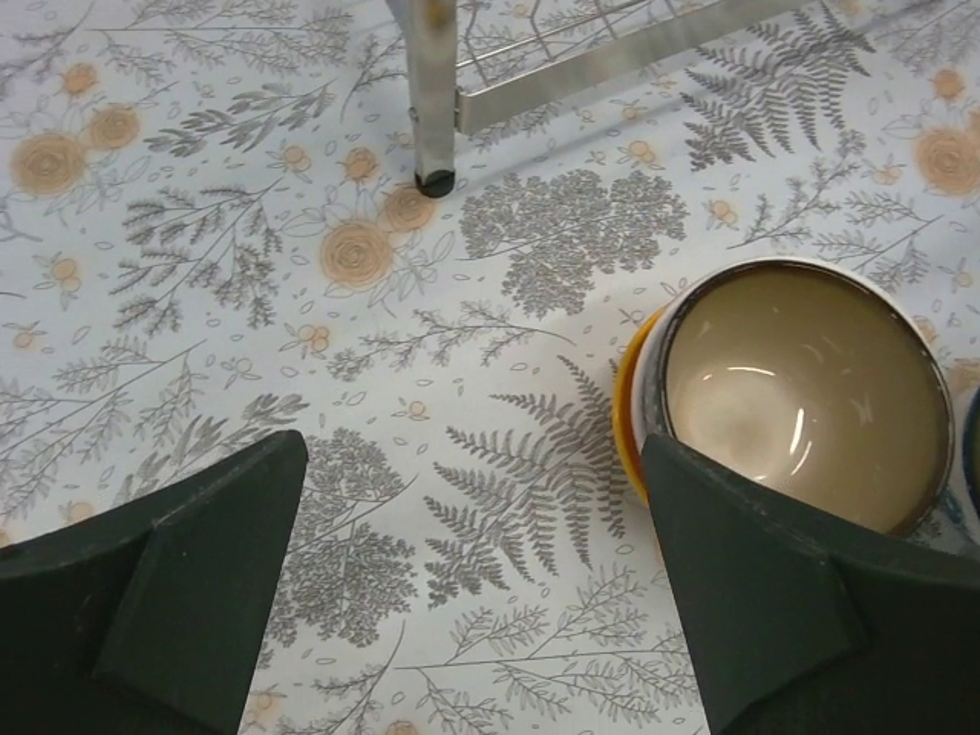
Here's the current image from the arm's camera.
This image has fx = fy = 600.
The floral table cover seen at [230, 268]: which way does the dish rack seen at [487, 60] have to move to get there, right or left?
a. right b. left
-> b
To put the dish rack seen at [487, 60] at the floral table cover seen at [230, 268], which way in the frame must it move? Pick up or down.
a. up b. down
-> b
